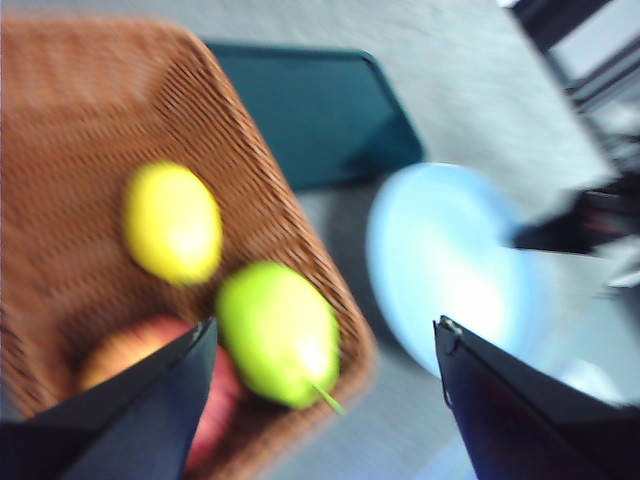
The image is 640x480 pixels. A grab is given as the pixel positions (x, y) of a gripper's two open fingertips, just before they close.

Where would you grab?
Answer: [[105, 235], [221, 229]]

